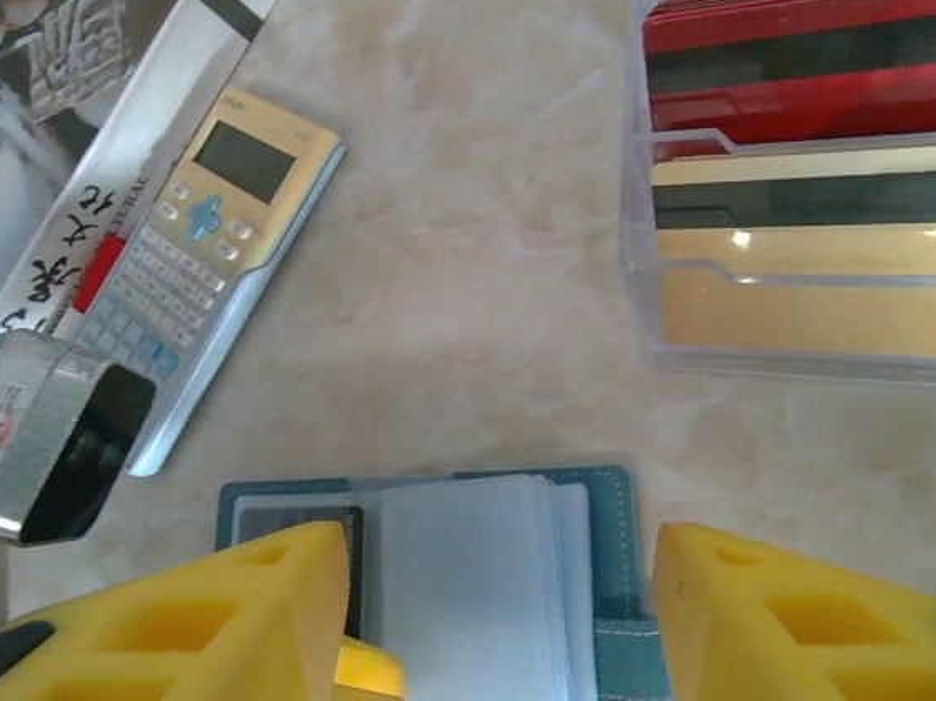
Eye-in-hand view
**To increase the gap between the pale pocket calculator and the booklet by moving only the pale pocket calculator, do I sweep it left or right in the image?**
right

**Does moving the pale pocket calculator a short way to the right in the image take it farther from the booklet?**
yes

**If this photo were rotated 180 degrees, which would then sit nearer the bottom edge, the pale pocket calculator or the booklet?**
the booklet

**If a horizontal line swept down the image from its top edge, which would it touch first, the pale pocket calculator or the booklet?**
the booklet

